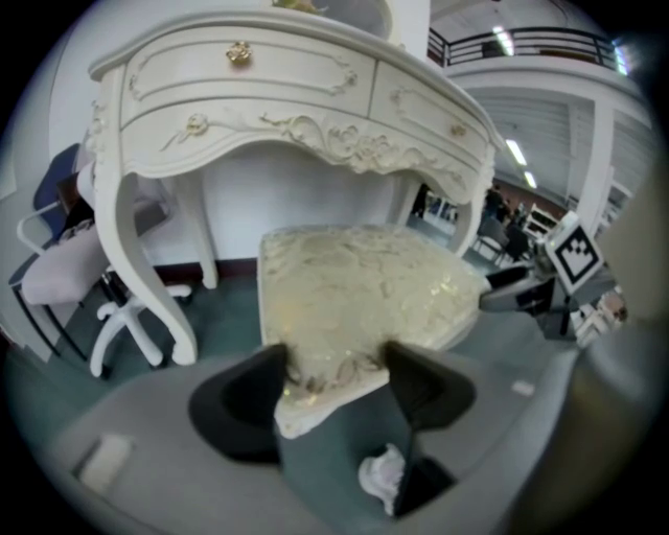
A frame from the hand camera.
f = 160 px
Question: What distance is the point at column 203, row 266 from the camera at?
A. 116.5 centimeters
B. 64.9 centimeters
Answer: B

Question: Camera-to-point at column 383, row 211 range?
A. 207.1 centimeters
B. 136.5 centimeters
C. 314.2 centimeters
D. 90.0 centimeters
Answer: D

Question: What is the true 3D distance from the point at column 252, row 211 to the point at column 207, row 310?
A. 125.3 centimeters
B. 31.9 centimeters
C. 50.3 centimeters
D. 79.4 centimeters
Answer: C

Question: How far back from the lens is the point at column 207, row 310?
A. 81.3 centimeters
B. 40.2 centimeters
C. 57.2 centimeters
Answer: C

Question: I'd like the distance from the camera to the point at column 244, row 297.
A. 65.1 centimeters
B. 121.9 centimeters
C. 34.7 centimeters
D. 18.6 centimeters
Answer: A

Question: Which is at a greater distance from the camera, the point at column 252, row 154 or the point at column 252, row 211?
A. the point at column 252, row 211
B. the point at column 252, row 154
Answer: A

Question: Say the depth of the point at column 231, row 186.
A. 274.7 centimeters
B. 26.1 centimeters
C. 125.3 centimeters
D. 57.2 centimeters
Answer: D

